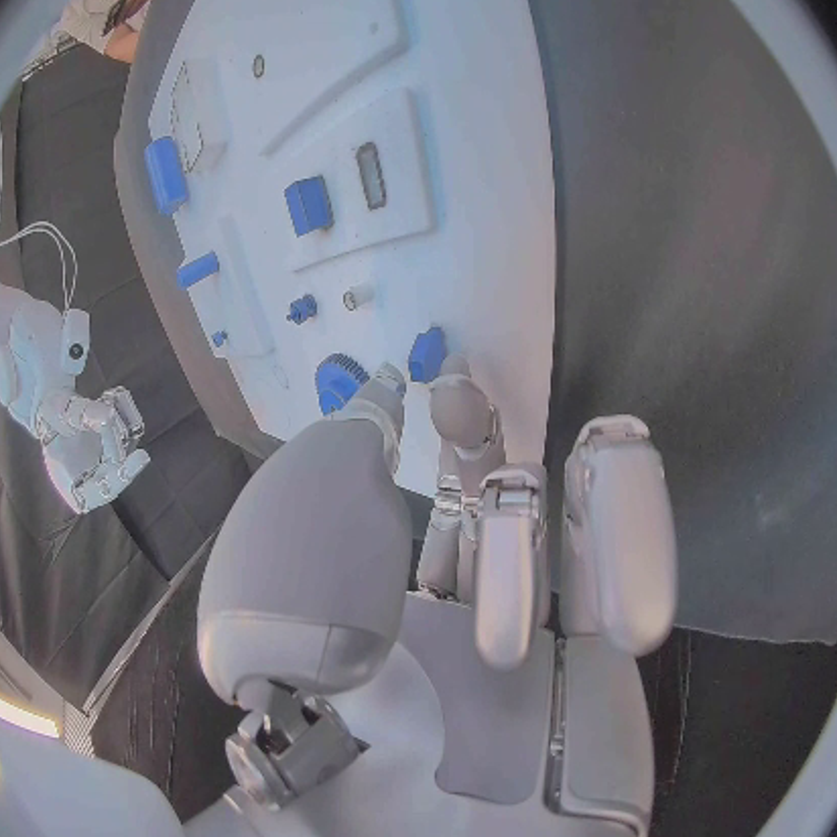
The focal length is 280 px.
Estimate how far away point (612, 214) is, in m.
0.075
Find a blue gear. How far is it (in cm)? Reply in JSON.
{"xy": [338, 376], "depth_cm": 19.8}
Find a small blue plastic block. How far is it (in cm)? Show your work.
Pixel: (307, 202)
Edge pixels: (302, 179), (316, 228)
Size in the image = √((316 - 302)² + (228 - 179)²) = 51 px
Physical size ≈ 2.2 cm
Distance = focal length · physical size / size in the image = 280 · 2.2 / 51 = 12.1 cm
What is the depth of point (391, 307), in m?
0.154
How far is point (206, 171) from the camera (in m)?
0.158
